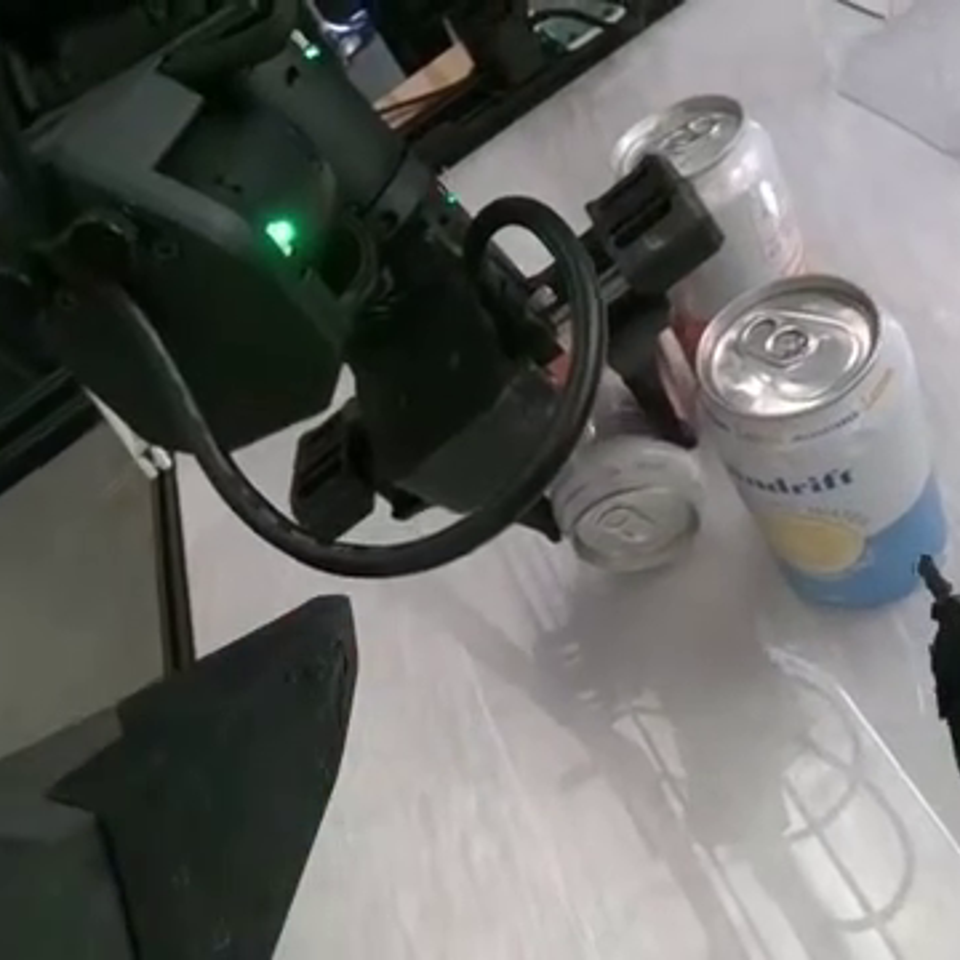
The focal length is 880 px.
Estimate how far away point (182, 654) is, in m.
0.49
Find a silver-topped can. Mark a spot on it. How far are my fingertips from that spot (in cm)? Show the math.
Where the fingertips would meet: at (654, 632), depth ~ 10.9 cm
Silver-topped can: at (809, 382), depth ~ 24.5 cm
Forward = object depth - fingertip depth = 24.5 - 10.9 = 13.6 cm
Right of the fingertips ~ 5.7 cm
Down from the fingertips ~ -4.7 cm
Total distance = sqrt(forward**2 + right**2 + down**2) = sqrt(13.6**2 + 5.7**2 + (-4.7)**2) = 15.5 cm
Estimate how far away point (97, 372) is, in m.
0.20
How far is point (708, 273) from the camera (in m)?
0.34
